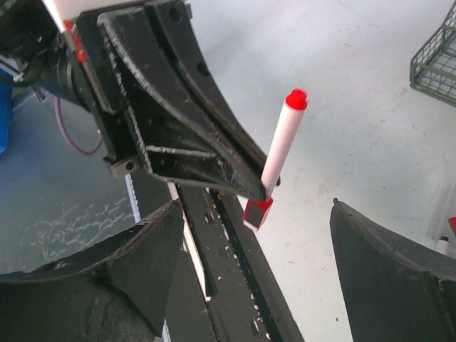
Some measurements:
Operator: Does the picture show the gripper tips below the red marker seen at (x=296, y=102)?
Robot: yes
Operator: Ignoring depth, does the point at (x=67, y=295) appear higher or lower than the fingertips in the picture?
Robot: lower
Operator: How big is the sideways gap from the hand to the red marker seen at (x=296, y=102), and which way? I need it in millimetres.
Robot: right: 17
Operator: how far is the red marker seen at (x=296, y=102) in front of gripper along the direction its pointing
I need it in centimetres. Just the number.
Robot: 2.1
